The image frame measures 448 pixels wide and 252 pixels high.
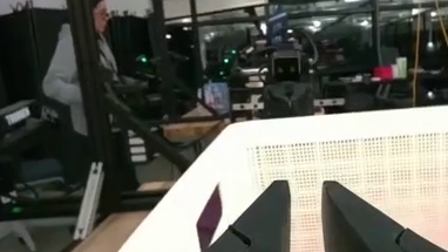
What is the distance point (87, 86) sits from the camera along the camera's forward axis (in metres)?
0.762

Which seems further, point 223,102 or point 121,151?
point 223,102

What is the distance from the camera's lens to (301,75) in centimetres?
58.8

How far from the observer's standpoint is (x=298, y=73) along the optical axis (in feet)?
1.916

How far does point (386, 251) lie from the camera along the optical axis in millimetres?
62

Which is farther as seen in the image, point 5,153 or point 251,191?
point 5,153

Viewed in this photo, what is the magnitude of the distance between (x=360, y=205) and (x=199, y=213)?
14.7 centimetres

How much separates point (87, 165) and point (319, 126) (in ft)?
1.864

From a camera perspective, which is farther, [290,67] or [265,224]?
[290,67]

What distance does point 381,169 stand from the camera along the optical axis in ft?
1.200

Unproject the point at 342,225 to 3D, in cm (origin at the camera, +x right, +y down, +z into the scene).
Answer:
(2.5, 2.1, 7.9)

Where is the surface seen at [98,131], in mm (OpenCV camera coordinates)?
(-239, 12, 782)

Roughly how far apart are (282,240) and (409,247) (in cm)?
2.4

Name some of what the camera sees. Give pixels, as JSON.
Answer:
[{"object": "person", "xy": [64, 71]}]

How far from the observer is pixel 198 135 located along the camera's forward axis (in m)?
2.003

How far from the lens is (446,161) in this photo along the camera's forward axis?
0.354 meters

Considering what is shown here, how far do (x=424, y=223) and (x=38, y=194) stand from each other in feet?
2.435

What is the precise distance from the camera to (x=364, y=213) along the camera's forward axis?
0.259 ft
